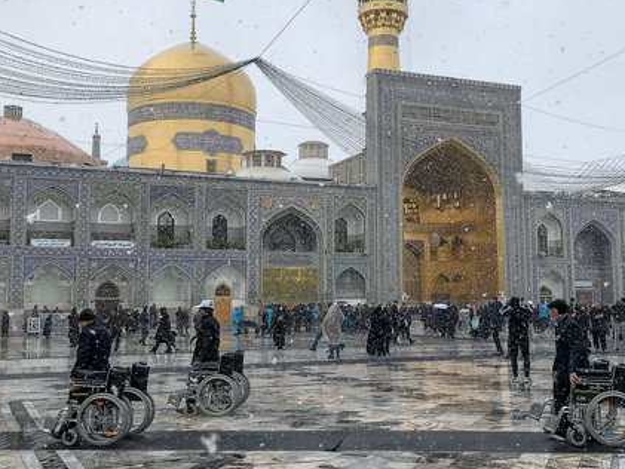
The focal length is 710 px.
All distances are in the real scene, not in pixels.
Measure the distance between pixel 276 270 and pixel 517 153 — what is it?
11923 mm

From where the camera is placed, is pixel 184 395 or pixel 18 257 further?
pixel 18 257

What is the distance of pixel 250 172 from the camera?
30.0 metres

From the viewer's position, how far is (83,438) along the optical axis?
18.8 ft

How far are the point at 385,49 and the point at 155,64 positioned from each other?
10582mm

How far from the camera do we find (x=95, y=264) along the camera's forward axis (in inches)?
969

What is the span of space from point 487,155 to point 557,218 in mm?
4822

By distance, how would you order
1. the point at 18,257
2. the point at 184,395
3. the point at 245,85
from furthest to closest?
the point at 245,85 > the point at 18,257 > the point at 184,395

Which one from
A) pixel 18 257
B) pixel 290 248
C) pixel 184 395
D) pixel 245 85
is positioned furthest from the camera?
pixel 245 85

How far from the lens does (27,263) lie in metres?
23.7

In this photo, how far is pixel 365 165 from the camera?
29.2 m

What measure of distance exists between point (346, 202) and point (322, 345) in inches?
439

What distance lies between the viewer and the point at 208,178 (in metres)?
26.3

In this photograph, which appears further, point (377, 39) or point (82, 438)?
point (377, 39)

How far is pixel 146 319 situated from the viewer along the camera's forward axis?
18.9 meters

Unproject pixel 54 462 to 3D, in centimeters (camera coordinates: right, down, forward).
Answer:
(-185, 163, 515)

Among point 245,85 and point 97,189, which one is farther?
point 245,85

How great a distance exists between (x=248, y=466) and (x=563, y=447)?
2418mm

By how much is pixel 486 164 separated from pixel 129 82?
19981mm

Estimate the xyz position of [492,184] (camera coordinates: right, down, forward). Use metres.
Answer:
(7.83, -2.17, 30.66)

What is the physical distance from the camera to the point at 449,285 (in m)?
32.8

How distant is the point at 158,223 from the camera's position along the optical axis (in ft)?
85.5

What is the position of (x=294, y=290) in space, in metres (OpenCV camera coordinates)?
(-0.68, 2.12, 27.13)
